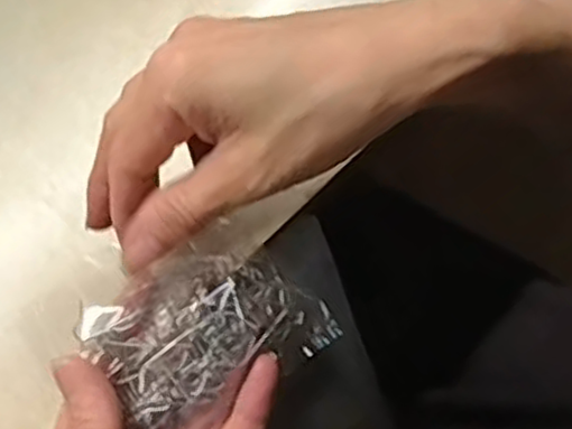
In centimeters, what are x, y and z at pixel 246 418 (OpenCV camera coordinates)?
(-1.5, 7.3, 30.0)

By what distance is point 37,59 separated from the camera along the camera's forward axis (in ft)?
1.27

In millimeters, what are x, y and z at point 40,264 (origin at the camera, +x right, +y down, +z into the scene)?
(-112, 22, 356)

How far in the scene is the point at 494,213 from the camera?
1.18 m

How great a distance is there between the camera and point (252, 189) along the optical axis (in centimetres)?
25.6

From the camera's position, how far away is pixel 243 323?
0.30 metres

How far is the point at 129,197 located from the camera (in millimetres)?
277

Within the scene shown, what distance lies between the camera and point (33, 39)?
1.287 ft

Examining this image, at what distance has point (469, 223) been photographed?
46.30 inches

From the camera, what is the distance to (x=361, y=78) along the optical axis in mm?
242

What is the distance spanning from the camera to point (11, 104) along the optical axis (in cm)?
38.3
